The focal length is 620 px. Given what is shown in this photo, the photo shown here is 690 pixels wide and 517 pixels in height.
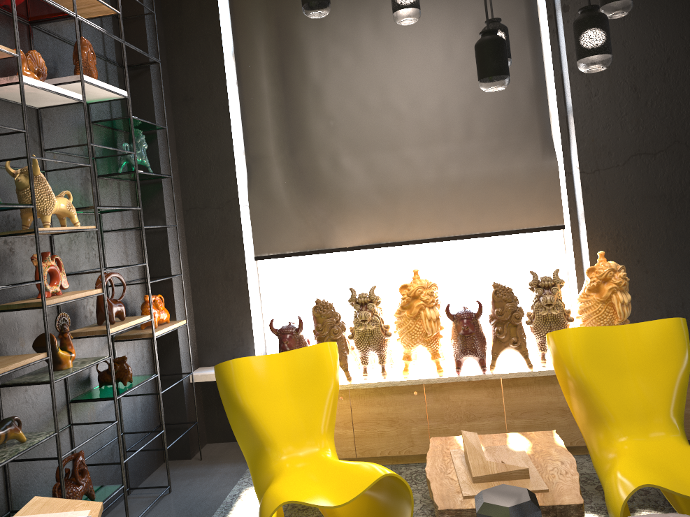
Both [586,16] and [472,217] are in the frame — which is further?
[472,217]

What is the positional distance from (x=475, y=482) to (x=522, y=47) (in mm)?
2843

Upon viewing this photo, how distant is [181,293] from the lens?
4.41 m

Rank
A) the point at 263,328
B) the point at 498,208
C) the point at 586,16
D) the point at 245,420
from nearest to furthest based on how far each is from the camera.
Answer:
the point at 586,16
the point at 245,420
the point at 498,208
the point at 263,328

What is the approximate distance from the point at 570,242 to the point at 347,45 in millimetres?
2070

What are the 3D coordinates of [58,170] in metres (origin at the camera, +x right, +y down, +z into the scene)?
(-1.58, -0.48, 3.39)

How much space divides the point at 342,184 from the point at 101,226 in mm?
1605

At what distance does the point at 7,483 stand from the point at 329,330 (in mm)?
1782

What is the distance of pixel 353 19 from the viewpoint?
427 cm

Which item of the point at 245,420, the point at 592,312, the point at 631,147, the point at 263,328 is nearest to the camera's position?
the point at 245,420

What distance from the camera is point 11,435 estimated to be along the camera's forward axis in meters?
2.62

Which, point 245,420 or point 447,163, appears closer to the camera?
point 245,420

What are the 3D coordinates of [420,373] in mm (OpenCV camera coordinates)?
(465, 705, 3860)

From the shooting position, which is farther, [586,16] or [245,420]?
[245,420]

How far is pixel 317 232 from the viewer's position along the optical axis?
443cm

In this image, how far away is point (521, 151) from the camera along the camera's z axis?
13.7ft

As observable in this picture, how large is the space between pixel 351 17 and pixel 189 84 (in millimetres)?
1276

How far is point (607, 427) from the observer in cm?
286

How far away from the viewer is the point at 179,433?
4356mm

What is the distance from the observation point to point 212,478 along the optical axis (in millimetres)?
3986

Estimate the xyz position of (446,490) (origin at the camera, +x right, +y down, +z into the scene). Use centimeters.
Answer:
(44, 100, 273)

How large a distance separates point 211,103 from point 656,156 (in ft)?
9.98

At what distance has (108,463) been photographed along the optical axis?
333 cm
